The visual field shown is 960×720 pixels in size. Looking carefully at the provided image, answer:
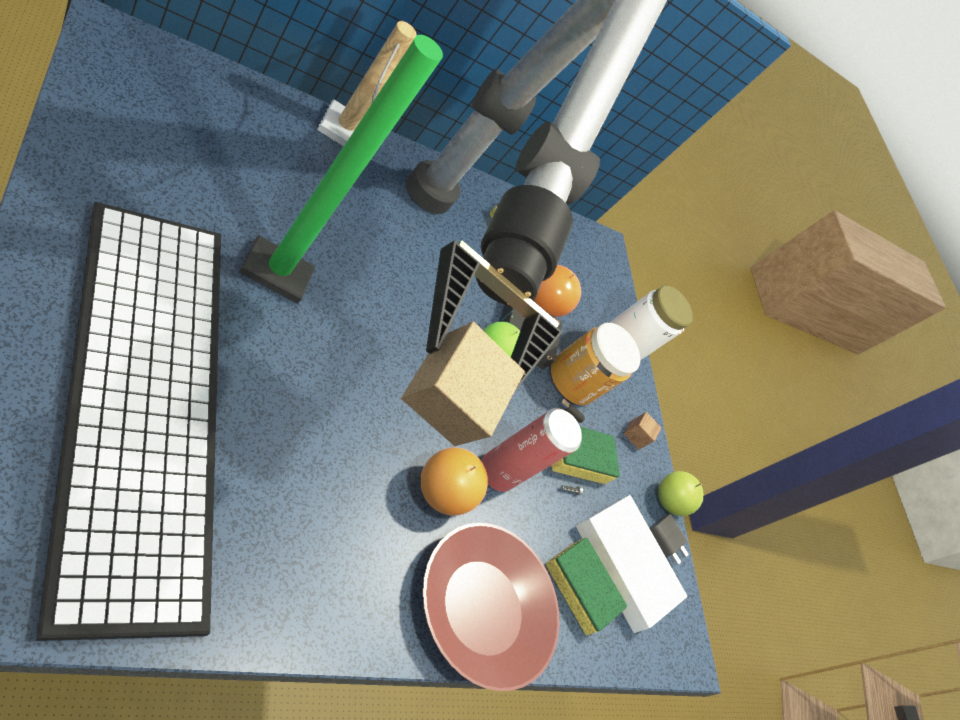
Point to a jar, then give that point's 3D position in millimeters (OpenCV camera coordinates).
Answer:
[656,319], at (247, -57, 1073)

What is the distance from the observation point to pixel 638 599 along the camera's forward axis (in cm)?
93.5

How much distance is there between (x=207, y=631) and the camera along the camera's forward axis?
0.656m

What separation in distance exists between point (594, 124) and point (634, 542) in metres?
0.525

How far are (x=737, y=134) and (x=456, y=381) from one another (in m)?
4.192

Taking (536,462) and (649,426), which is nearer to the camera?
(536,462)

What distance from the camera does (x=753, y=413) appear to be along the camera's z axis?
118.34 inches

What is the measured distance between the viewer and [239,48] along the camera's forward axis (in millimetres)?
1109

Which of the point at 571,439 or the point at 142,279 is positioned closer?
the point at 142,279

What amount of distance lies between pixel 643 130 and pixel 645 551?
0.706m

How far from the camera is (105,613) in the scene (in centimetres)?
61.9

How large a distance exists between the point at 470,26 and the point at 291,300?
50.7 centimetres

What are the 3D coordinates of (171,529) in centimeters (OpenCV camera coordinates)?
(-27.2, 14.9, 67.6)

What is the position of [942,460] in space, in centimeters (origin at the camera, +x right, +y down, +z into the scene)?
(195.2, 42.4, 323.9)

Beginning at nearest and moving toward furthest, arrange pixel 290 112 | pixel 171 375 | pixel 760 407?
1. pixel 171 375
2. pixel 290 112
3. pixel 760 407

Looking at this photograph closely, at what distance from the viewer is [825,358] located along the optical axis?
359.0 cm

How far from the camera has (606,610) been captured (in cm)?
90.2

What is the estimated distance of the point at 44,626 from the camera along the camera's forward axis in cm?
59.1

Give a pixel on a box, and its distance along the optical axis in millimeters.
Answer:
(464, 386), 591 millimeters
